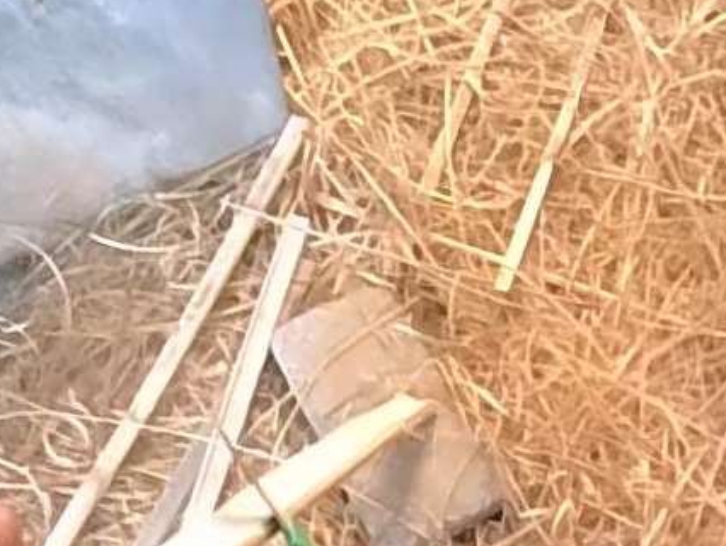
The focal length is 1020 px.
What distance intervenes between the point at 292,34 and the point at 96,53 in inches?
9.66

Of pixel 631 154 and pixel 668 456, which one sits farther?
pixel 631 154

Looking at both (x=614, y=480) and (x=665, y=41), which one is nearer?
(x=614, y=480)

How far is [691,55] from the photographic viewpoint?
954 mm

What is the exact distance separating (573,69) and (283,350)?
0.395 meters

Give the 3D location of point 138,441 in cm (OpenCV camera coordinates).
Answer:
(-18.3, 13.9, 85.2)

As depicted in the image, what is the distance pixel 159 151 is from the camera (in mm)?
901

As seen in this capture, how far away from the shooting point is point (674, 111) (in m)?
0.936

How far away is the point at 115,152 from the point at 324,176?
183 millimetres

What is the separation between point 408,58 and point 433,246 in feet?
0.665

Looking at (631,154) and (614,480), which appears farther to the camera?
(631,154)

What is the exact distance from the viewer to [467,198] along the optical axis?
0.906m

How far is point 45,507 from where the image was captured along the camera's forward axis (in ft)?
2.695

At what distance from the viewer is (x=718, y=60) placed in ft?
3.093

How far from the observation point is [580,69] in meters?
0.977

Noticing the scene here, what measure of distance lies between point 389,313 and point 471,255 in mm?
96

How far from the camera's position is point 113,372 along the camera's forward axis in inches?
34.40

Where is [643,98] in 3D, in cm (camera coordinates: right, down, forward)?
(26.3, -16.3, 94.9)

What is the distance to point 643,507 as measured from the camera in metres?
0.716

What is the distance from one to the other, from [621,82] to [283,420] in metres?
0.451

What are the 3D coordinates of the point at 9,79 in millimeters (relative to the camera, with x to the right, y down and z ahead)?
(-257, -141, 775)
